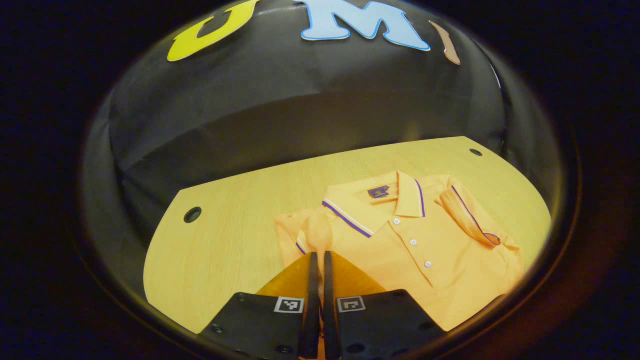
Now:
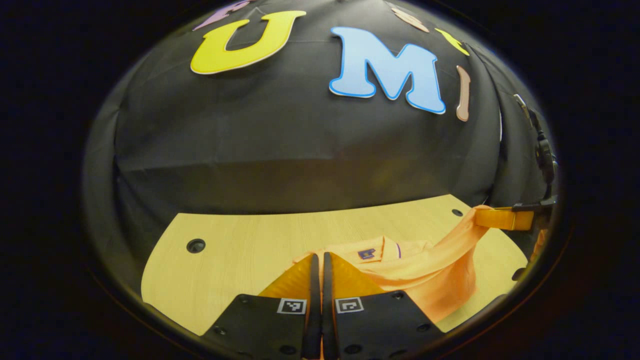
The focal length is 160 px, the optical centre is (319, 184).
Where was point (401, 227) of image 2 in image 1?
[417, 163]
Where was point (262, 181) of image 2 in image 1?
[252, 132]
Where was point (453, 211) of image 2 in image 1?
[471, 150]
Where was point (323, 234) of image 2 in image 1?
[325, 175]
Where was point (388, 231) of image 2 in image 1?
[401, 166]
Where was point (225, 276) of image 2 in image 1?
[218, 238]
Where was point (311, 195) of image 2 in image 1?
[307, 138]
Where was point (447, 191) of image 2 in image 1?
[460, 132]
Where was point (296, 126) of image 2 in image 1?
[276, 72]
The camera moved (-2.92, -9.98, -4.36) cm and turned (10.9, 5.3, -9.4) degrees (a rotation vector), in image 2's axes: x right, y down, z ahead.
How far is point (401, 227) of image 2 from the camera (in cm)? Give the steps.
Match in image 1: (417, 163)
Lens distortion: too large to triangulate
Depth by eye ≈ 42.0 cm
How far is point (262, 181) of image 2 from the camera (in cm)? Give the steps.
Match in image 1: (252, 132)
Lens distortion: too large to triangulate
Depth by eye ≈ 41.9 cm
